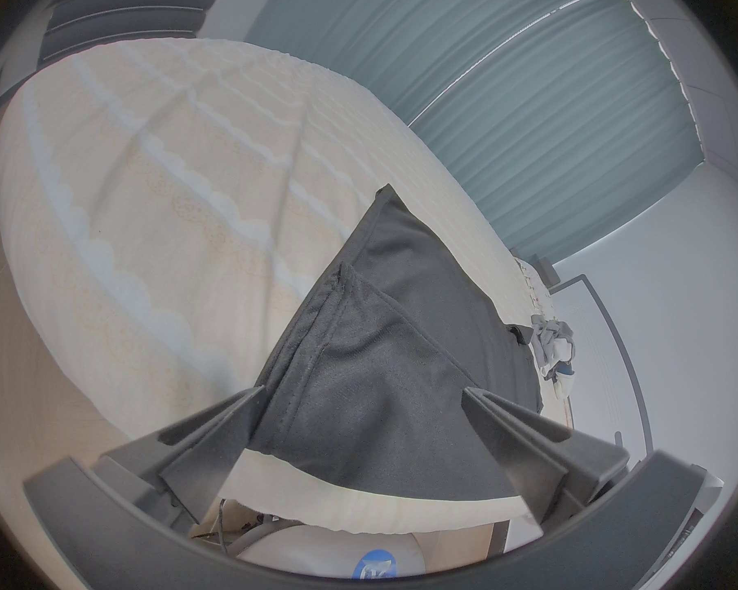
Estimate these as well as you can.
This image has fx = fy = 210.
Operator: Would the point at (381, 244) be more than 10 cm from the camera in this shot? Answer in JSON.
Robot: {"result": true}
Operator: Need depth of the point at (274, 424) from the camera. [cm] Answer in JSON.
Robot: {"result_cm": 8.9}
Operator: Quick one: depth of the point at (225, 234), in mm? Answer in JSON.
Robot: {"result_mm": 111}
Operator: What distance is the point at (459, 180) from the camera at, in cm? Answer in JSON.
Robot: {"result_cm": 140.6}
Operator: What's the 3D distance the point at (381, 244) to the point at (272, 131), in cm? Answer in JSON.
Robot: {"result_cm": 17.2}
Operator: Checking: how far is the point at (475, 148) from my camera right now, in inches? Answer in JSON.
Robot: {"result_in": 47.7}
